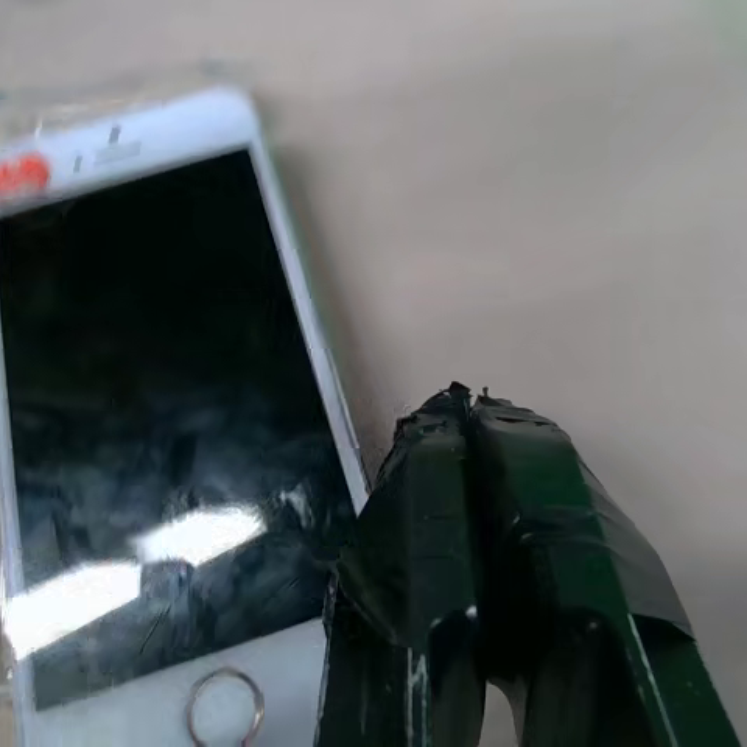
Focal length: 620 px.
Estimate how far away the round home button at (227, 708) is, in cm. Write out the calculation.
Physical span ≈ 1.1 cm
Endpoints: (187, 708), (262, 708)
Span in the image = 262 − 187 = 75 px
Distance = focal length × physical span / span in the image = 620 × 1.1 / 75 = 9.1 cm
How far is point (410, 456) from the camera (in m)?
0.074
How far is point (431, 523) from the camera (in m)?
0.063
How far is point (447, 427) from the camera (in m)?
0.083
